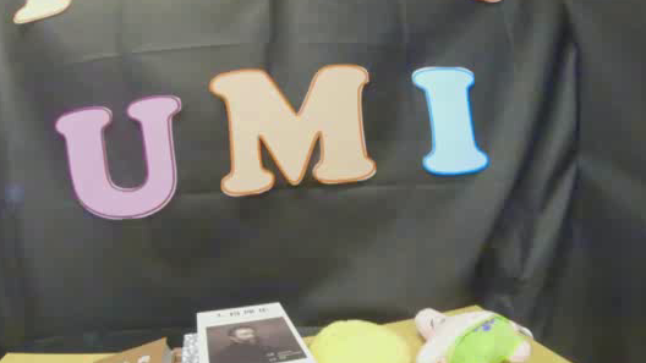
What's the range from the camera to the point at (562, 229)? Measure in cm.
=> 103.1
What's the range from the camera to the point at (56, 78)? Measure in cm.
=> 81.8
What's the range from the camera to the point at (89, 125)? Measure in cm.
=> 86.0
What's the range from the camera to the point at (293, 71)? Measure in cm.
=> 92.2
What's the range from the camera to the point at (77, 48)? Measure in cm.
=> 81.9
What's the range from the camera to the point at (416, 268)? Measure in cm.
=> 97.7
